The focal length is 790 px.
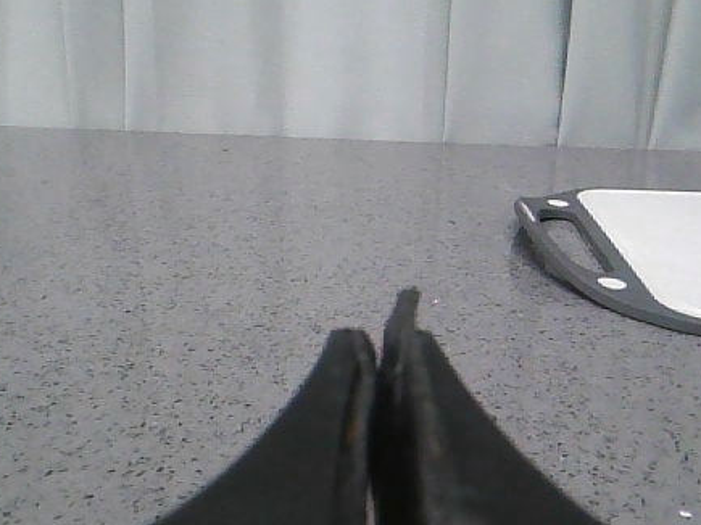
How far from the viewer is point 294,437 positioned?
8.9cm

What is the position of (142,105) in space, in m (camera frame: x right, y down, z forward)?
(-0.203, -0.154, 0.778)

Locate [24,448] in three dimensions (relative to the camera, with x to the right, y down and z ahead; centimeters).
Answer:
(-11.6, 6.6, 29.8)

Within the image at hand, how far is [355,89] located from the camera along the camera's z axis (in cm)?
76.5

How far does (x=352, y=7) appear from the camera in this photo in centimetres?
73.3

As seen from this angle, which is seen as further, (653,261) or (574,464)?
(653,261)

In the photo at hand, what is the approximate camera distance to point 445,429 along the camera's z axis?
0.294ft

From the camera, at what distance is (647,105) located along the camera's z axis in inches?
29.98

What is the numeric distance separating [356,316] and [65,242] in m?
0.205

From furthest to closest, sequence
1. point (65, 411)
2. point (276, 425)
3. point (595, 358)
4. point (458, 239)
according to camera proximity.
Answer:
point (458, 239) → point (595, 358) → point (65, 411) → point (276, 425)

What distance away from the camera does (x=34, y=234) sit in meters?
0.507

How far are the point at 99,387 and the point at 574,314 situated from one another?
0.231m

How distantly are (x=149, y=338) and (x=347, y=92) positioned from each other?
1.467ft

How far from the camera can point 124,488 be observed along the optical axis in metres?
0.277

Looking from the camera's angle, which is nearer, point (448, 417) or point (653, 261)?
point (448, 417)

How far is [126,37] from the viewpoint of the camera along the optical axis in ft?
2.466

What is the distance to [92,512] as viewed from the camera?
0.871 feet

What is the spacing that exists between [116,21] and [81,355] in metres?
0.479

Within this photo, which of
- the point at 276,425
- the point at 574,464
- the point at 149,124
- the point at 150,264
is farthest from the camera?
the point at 149,124

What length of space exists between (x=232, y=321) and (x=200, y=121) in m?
0.432

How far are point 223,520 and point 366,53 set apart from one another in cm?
71.6

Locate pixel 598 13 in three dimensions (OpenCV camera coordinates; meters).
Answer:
(0.234, -0.235, 0.724)

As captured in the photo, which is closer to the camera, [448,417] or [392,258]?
[448,417]
